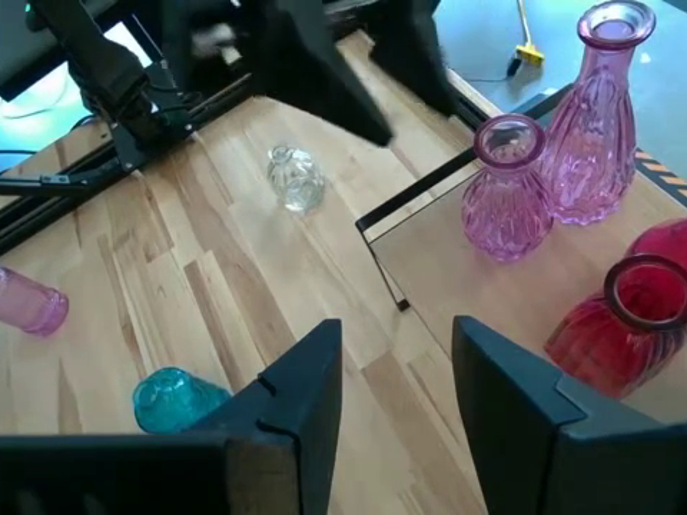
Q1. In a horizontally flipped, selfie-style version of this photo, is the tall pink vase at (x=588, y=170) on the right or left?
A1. left

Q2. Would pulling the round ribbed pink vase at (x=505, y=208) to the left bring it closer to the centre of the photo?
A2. yes

